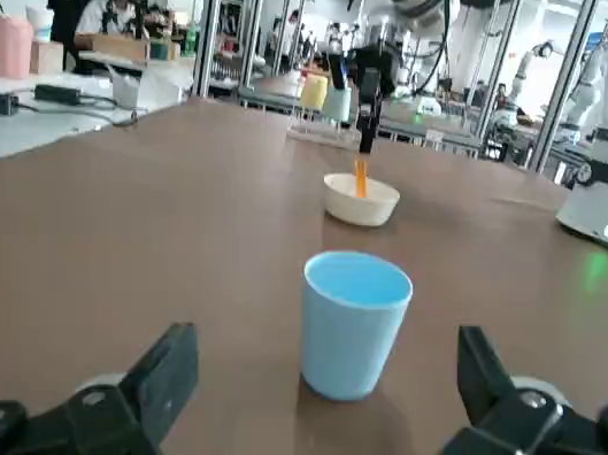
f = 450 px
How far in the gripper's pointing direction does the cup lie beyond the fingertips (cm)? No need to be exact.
12 centimetres
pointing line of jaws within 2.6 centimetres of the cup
No
